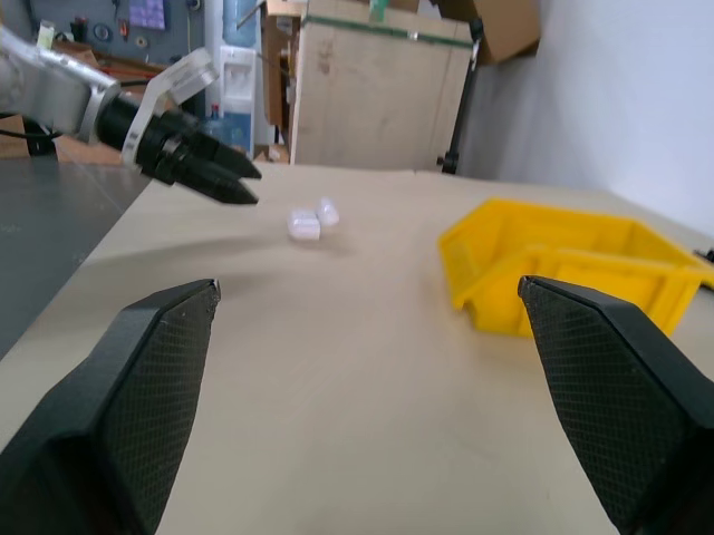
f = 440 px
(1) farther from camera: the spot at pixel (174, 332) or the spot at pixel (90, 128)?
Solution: the spot at pixel (90, 128)
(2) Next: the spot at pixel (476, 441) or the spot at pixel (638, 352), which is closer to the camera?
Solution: the spot at pixel (638, 352)
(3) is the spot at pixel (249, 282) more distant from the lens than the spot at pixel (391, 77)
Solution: no
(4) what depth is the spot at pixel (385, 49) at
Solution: 39.5 inches
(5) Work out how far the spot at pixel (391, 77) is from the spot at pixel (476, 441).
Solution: 37.9 inches
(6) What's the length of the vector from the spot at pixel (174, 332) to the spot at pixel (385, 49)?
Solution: 41.8 inches
